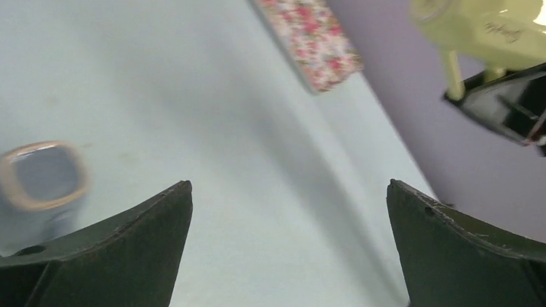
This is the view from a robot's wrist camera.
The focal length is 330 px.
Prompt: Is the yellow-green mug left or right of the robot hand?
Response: right

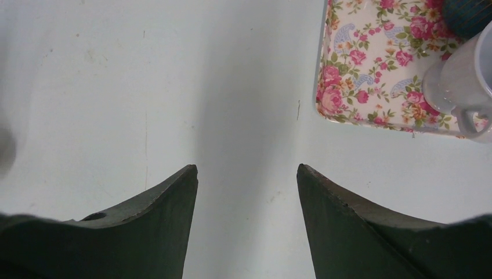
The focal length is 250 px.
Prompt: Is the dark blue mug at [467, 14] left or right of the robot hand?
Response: right

